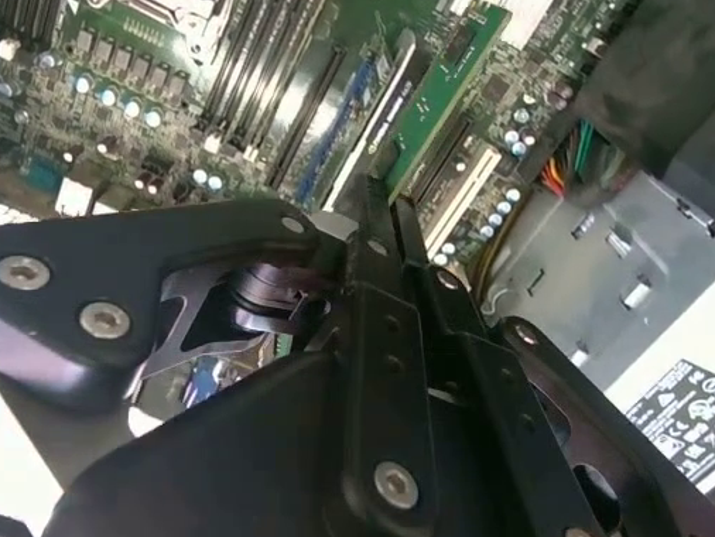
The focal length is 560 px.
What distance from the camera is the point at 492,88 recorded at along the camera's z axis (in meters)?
0.304

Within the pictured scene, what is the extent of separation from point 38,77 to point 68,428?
297 mm

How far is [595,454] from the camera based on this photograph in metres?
0.104

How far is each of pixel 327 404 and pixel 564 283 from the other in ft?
0.732

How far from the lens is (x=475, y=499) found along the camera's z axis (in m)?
0.078

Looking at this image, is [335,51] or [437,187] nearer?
[335,51]

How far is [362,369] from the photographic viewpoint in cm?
8.2

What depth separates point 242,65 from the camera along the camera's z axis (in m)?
0.294

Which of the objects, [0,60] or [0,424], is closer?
[0,424]

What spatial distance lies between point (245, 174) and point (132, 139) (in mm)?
68

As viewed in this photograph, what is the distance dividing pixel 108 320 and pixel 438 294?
0.073 meters

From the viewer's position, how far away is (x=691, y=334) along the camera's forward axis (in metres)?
0.209

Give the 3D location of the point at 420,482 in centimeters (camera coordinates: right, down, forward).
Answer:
(0.7, 2.6, 6.8)

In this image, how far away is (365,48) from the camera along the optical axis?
29.3 centimetres

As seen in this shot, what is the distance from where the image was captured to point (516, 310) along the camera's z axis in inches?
12.09

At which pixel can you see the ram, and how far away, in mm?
(450,88), 159 mm

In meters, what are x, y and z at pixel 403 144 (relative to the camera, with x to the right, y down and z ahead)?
(0.014, -0.038, 0.170)

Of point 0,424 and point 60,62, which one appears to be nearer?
point 0,424
